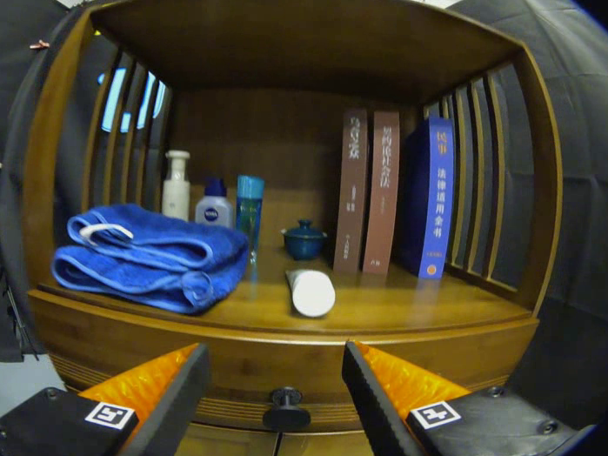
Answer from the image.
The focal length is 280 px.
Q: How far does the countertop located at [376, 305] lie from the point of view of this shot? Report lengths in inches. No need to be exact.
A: 11 in.
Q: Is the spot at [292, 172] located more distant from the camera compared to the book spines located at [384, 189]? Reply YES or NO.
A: YES.
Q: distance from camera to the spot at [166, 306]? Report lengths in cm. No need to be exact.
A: 21 cm.
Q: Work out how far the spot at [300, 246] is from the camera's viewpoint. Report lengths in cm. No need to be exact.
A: 45 cm.
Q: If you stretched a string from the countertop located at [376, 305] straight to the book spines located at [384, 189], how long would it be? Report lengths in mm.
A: 193 mm.
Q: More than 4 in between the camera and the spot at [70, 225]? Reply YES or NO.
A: YES.
